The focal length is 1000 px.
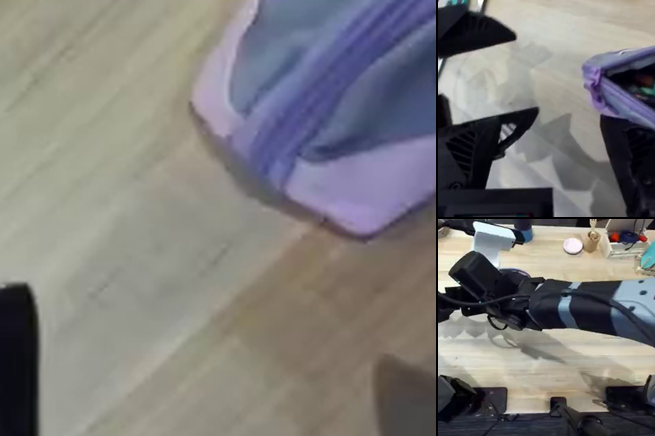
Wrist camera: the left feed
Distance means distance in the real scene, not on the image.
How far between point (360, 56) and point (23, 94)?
11.2cm

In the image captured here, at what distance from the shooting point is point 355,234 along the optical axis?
0.304 metres

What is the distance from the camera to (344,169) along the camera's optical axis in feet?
0.935

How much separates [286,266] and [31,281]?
0.244 ft

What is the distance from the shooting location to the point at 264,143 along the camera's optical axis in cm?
27.4

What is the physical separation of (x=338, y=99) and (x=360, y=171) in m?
0.034

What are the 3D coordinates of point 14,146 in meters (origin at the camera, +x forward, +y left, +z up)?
(0.303, 0.062, 0.022)

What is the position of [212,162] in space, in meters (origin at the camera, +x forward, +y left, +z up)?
(0.308, 0.002, 0.017)

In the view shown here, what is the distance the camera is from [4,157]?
302 mm

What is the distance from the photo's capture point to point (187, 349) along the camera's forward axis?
28.7 centimetres

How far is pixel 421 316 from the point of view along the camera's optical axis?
0.297m

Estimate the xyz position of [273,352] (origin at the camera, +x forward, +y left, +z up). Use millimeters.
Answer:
(289, -15, -38)

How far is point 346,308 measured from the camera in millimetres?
296

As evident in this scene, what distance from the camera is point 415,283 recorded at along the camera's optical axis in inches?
11.84

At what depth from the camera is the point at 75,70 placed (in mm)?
315
